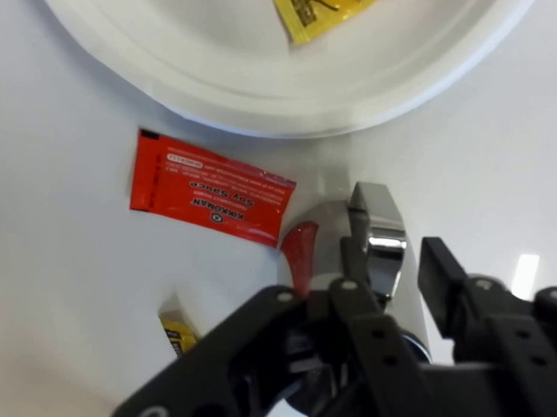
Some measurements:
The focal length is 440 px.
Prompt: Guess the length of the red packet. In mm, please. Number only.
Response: 83

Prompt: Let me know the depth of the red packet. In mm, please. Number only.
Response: 241

